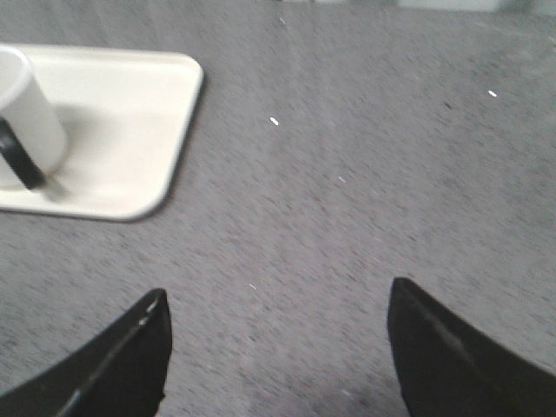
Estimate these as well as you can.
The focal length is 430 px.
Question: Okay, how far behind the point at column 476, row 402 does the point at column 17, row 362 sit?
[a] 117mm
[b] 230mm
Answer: [b]

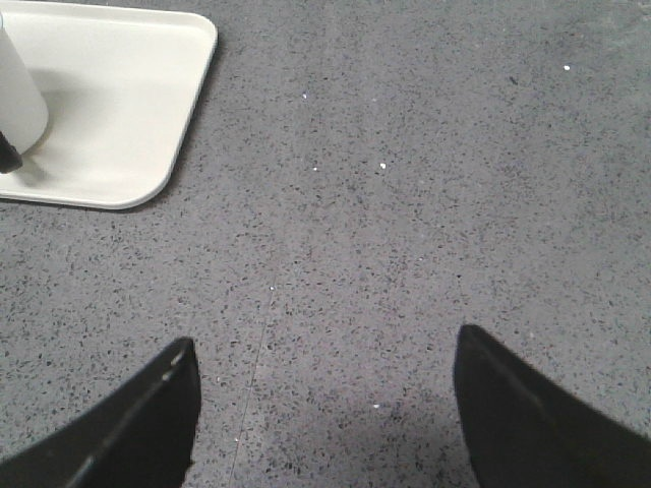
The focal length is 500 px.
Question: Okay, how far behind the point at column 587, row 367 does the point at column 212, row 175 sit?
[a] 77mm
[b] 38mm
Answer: [a]

